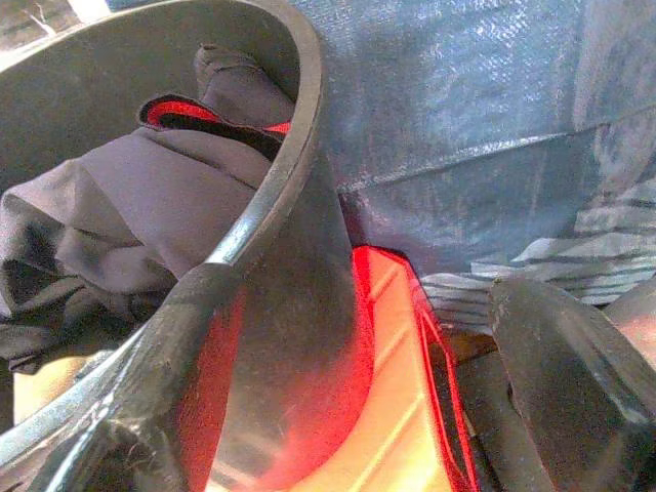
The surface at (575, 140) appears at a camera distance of 36 cm.
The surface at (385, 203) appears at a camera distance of 39 cm.
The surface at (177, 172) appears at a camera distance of 18 cm.
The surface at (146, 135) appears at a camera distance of 20 cm.
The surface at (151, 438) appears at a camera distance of 6 cm.
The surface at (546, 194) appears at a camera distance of 42 cm.
